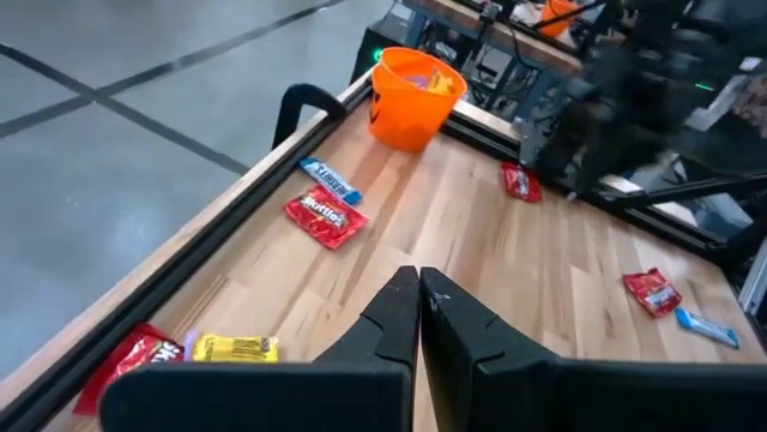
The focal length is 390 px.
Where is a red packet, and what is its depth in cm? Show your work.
Position in the image: (320, 214)
Endpoints: (300, 195), (350, 236)
Size in pixels = sqrt((350 - 300)^2 + (236 - 195)^2) = 65 px
True size: about 8.1 cm
Distance = focal length * true size / size in pixels = 390 * 8.1 / 65 = 48.6 cm
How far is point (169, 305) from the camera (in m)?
0.34
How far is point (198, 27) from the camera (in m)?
2.61
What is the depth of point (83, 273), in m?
1.20
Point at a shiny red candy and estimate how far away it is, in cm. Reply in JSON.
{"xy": [520, 181], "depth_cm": 67.3}
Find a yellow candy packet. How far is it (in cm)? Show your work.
Position in the image: (211, 347)
Endpoints: (186, 346), (277, 348)
Size in pixels = sqrt((277 - 186)^2 + (348 - 346)^2) = 91 px
True size: about 7.1 cm
Distance = focal length * true size / size in pixels = 390 * 7.1 / 91 = 30.4 cm
